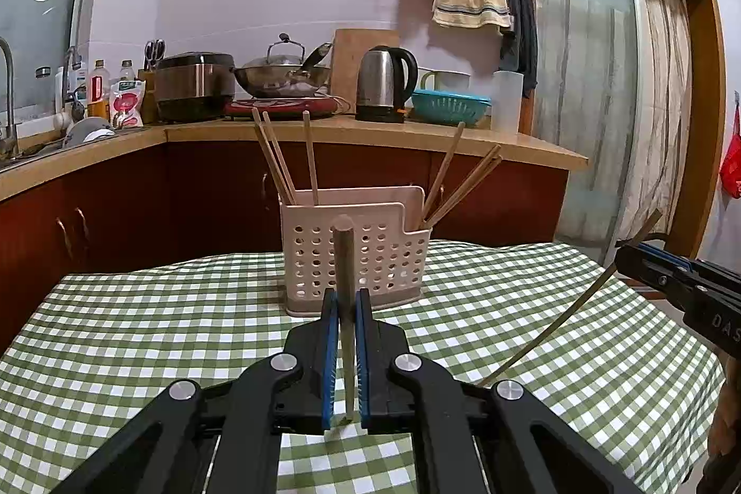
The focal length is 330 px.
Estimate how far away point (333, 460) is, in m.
0.209
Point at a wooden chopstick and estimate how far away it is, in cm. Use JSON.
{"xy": [442, 169], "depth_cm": 38.8}
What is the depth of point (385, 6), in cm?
108.4
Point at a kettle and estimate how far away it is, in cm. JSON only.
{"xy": [383, 89], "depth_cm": 87.5}
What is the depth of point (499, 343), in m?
0.344
